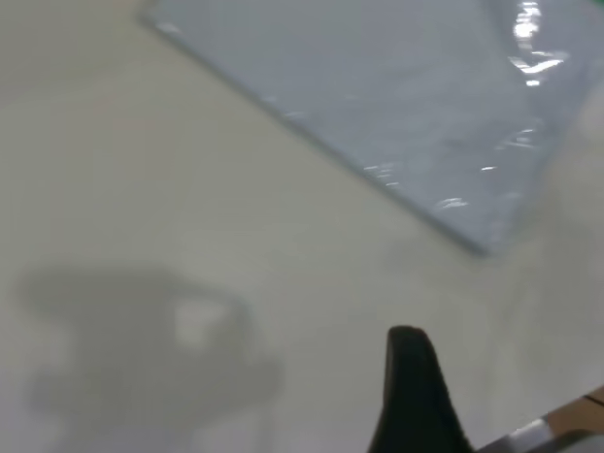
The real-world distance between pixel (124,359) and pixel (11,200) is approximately 12cm.
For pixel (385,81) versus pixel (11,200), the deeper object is pixel (385,81).
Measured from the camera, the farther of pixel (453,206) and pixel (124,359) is pixel (453,206).
